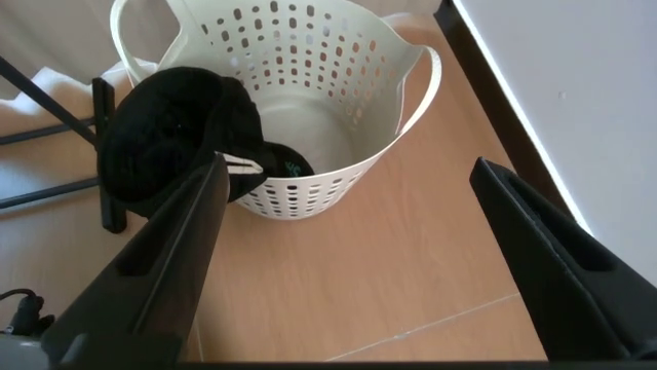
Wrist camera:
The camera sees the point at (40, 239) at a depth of 70.0 cm.
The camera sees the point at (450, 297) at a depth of 71.0 cm.
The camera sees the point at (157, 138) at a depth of 43.9 cm.
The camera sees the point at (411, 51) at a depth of 51.4 cm.
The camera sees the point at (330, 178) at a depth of 45.6 cm.
